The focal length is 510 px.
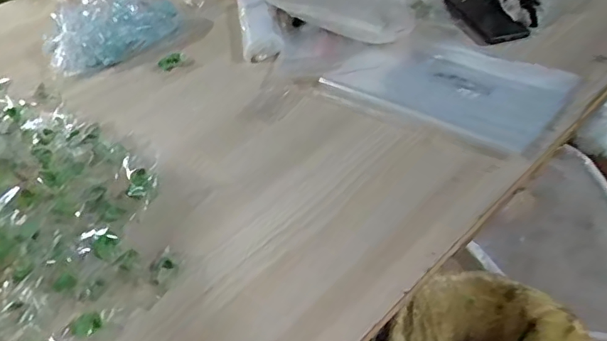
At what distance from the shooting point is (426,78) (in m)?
0.721

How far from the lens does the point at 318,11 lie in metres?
0.792

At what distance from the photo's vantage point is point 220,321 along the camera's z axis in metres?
0.481

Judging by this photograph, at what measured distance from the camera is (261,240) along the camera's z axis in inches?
22.23

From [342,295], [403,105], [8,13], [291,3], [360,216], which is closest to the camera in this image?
[342,295]

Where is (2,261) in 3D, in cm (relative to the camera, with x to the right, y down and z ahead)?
(-31.3, 9.4, 52.6)

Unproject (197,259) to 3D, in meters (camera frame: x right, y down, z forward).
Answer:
(-0.114, 0.095, 0.541)

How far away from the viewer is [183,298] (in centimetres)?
50.2

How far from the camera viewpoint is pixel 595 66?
715mm

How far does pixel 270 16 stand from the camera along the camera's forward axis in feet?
2.765

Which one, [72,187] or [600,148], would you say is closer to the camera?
[72,187]

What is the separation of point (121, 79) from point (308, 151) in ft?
1.217

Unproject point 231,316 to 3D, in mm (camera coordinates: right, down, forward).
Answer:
(-69, 140, 484)

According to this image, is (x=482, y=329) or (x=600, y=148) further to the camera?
(x=600, y=148)

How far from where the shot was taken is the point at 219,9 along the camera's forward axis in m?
0.983

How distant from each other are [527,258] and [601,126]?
12.62 inches

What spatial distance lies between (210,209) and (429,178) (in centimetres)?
26.1

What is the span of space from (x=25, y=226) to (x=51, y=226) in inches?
1.28

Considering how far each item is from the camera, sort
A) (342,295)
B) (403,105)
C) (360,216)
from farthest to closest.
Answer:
(403,105)
(360,216)
(342,295)

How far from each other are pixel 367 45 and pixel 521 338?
459 mm

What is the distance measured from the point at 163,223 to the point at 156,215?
1.8cm

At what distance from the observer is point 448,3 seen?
0.878 metres

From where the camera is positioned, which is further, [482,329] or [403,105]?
[403,105]
